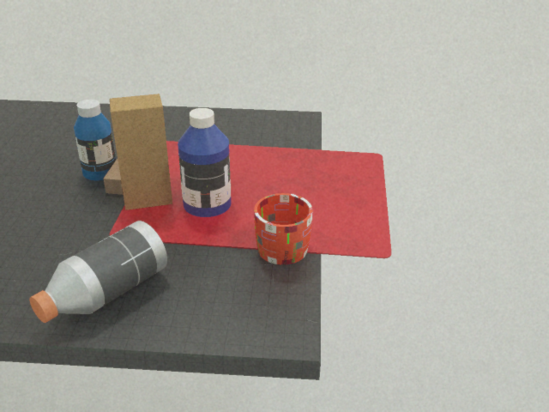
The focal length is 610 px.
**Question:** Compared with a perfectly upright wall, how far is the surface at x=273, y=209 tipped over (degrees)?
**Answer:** 1 degree.

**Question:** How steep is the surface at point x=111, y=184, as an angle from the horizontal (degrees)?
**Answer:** 89 degrees.

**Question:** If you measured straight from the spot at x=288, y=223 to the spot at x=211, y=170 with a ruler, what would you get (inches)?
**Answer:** 4.6 inches.

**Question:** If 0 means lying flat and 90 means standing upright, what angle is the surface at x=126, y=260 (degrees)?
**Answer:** 50 degrees.

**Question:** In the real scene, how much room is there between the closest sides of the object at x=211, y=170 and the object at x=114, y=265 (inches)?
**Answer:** 4.0 inches.

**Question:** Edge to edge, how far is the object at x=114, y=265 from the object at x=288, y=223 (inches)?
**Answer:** 4.3 inches.

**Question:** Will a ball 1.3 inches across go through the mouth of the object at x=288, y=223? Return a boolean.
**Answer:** True

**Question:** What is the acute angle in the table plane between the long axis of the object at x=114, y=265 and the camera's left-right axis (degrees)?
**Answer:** 48 degrees.

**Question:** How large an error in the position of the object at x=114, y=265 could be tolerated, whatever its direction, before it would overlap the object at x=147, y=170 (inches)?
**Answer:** 3.8 inches.

